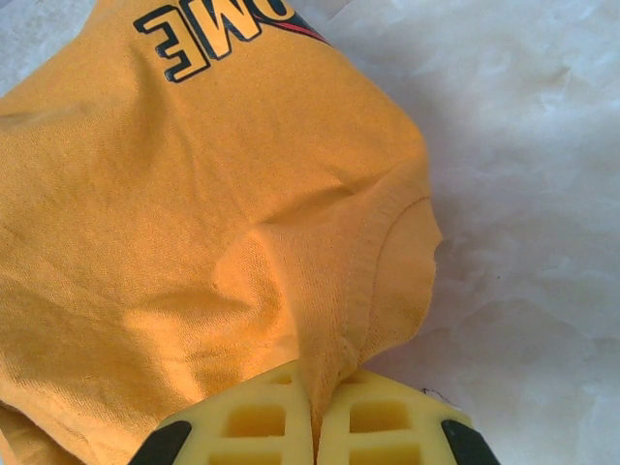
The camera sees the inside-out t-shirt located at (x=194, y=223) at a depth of 15 centimeters.
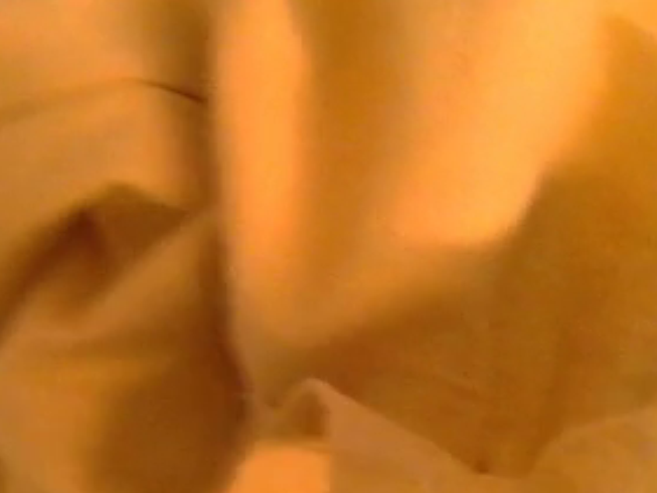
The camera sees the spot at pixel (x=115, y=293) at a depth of 17 centimeters.
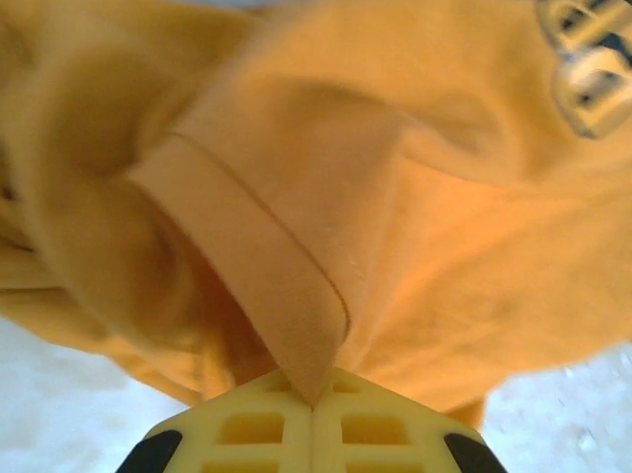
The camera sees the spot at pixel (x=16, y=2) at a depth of 15 centimeters.
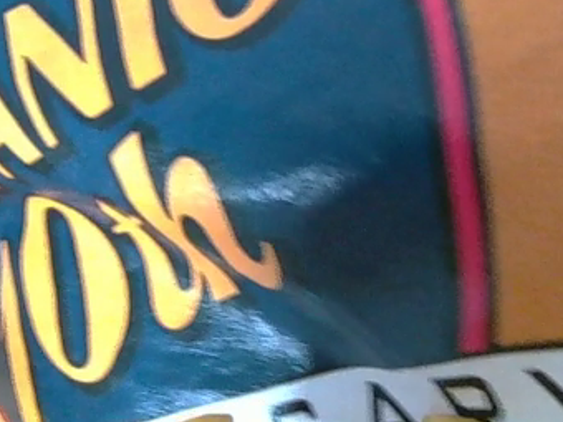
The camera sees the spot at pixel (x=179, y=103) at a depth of 9 centimeters.
